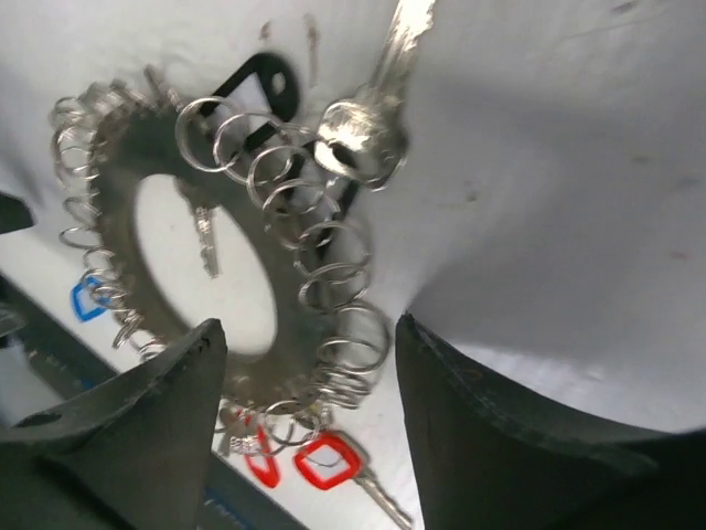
Point (536, 197) sits 0.113 meters from the camera.
Point (362, 261) sits 0.149 meters from the camera.
Point (284, 234) sits 0.157 meters from the camera.
